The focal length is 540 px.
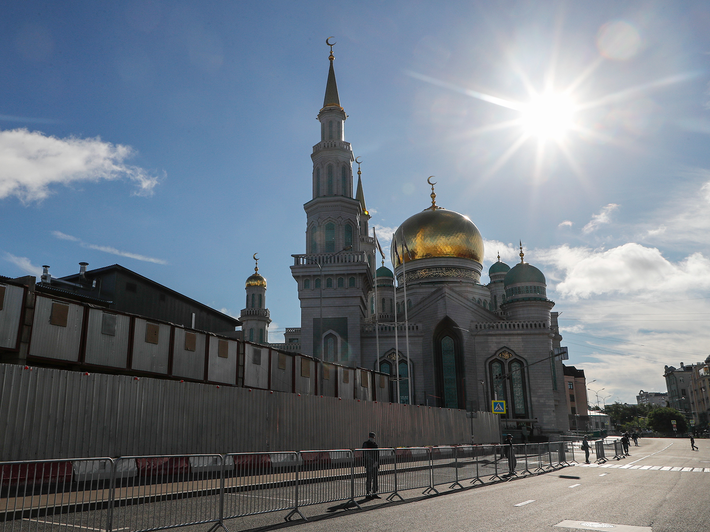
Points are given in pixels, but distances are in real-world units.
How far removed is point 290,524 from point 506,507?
466 centimetres

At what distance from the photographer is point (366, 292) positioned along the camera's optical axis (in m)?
50.9

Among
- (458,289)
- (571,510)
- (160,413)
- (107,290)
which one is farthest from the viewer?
(458,289)

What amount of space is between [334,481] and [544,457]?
47.7 feet

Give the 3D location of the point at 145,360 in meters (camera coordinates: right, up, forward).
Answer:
(-7.36, -3.33, 18.83)

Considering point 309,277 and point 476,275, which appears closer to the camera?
point 309,277

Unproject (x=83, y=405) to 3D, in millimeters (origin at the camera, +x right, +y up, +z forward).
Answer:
(-6323, -3261, 12420)

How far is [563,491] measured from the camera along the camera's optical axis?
47.4ft

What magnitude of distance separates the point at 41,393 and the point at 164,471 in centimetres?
492

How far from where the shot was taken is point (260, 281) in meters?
65.6

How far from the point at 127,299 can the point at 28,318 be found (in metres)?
15.6

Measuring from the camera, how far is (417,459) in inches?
559

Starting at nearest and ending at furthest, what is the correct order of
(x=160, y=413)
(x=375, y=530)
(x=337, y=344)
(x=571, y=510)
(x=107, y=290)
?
(x=375, y=530), (x=571, y=510), (x=160, y=413), (x=107, y=290), (x=337, y=344)

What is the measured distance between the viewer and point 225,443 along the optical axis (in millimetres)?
15835

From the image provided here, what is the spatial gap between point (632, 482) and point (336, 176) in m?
37.2

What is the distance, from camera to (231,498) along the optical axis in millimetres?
9271

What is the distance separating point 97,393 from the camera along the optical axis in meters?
12.8

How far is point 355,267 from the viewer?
4618cm

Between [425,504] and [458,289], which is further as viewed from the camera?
[458,289]

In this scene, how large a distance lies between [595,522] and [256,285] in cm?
5822

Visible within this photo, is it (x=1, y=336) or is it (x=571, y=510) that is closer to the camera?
(x=571, y=510)

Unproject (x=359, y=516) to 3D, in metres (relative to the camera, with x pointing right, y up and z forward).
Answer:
(0.08, -4.63, 9.97)

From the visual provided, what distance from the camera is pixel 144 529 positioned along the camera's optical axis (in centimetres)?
774
